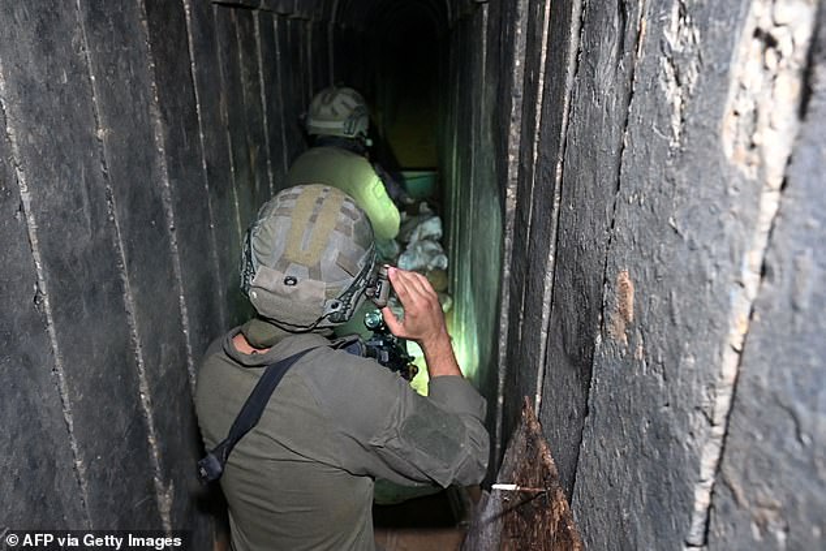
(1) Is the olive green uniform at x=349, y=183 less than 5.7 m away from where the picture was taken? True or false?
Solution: true
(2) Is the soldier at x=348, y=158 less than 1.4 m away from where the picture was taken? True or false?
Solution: false
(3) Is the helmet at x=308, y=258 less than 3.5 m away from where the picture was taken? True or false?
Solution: true
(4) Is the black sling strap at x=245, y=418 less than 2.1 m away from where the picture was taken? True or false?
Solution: true
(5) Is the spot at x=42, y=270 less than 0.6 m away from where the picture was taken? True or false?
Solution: false
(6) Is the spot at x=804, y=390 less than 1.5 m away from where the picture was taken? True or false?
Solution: true
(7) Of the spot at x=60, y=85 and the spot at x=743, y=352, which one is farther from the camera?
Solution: spot at x=60, y=85
